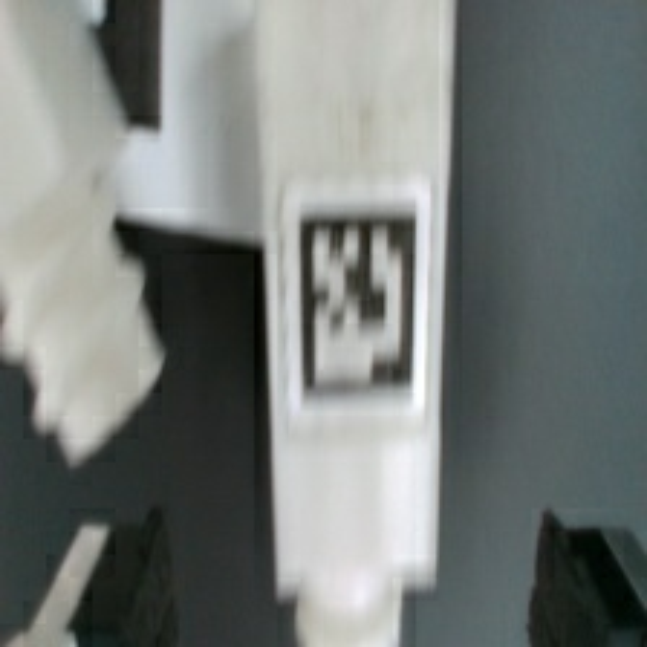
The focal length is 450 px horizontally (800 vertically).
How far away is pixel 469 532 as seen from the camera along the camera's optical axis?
0.180 metres

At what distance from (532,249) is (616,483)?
6.5 centimetres

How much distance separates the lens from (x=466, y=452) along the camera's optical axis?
176 millimetres

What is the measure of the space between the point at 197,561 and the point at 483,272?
0.126m

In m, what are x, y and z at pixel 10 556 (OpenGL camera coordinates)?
(-0.123, -0.052, -0.177)

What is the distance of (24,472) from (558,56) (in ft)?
0.702

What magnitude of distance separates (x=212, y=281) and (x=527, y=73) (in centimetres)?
12.0

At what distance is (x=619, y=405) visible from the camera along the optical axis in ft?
0.582

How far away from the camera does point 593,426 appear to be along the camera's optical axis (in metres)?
0.178

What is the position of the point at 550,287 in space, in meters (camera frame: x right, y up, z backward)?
(0.083, 0.006, -0.170)

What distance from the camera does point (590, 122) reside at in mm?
164

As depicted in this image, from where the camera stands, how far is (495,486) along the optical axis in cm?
17.8

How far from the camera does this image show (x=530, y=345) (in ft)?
0.566

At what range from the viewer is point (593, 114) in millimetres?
164

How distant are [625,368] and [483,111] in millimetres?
80

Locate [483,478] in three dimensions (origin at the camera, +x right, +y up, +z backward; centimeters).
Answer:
(6.0, -3.5, -17.8)

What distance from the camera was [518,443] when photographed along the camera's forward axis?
177 millimetres

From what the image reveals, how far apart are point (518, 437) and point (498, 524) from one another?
2.1cm
